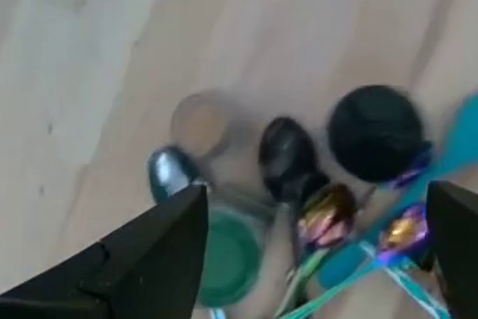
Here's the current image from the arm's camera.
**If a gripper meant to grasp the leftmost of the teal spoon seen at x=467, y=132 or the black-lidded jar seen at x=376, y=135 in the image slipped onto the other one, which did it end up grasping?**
the teal spoon

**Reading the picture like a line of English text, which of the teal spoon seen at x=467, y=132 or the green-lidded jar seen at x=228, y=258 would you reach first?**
the green-lidded jar

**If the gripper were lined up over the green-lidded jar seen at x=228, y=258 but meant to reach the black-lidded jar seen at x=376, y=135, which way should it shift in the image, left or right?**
right

